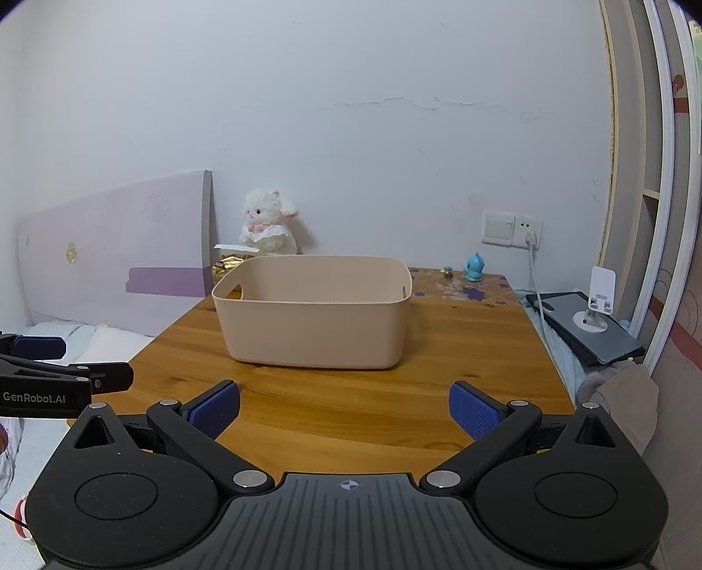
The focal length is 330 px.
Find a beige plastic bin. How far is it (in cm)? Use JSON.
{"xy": [313, 309], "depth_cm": 43.2}
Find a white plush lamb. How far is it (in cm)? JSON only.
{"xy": [265, 228], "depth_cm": 82.2}
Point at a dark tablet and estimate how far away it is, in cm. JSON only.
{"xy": [618, 346], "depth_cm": 57.8}
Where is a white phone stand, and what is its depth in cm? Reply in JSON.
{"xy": [599, 302], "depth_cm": 60.3}
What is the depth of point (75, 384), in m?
0.128
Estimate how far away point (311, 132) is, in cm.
80.1
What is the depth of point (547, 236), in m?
0.799
